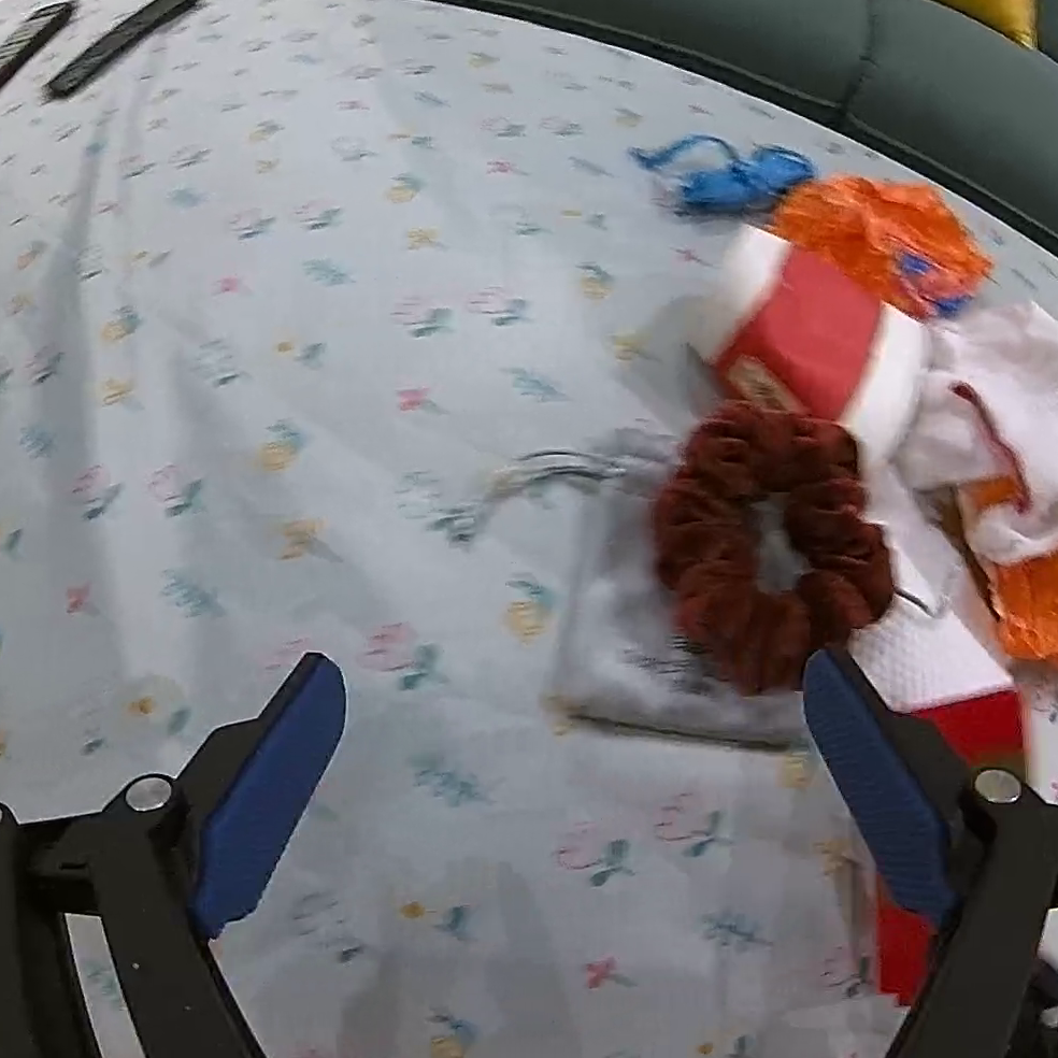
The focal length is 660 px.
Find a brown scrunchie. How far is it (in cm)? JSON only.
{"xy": [748, 454], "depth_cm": 19.5}
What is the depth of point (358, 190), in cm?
26.9
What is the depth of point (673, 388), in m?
0.24
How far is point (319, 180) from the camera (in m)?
0.27
